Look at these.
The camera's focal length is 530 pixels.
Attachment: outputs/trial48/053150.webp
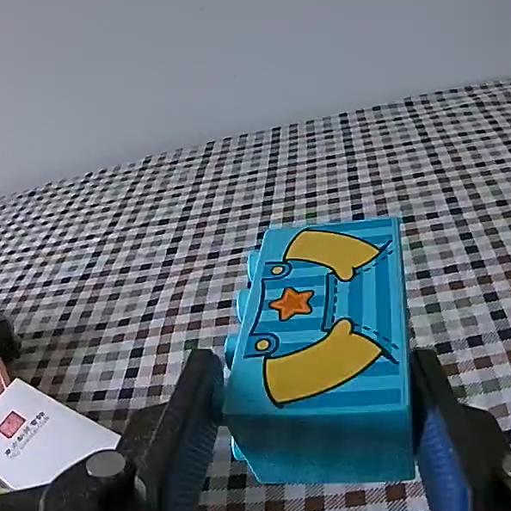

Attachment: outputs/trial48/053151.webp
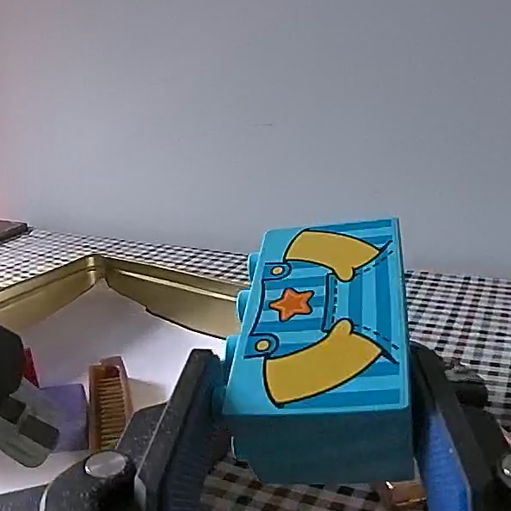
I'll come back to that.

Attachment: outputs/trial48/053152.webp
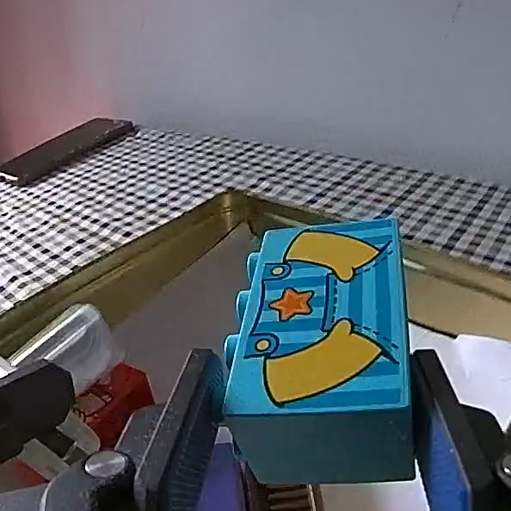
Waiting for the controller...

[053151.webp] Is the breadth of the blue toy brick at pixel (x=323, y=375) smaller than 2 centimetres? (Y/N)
N
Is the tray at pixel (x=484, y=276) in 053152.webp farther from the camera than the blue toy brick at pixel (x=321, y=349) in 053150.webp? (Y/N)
Y
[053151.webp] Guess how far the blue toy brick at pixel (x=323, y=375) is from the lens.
10 centimetres
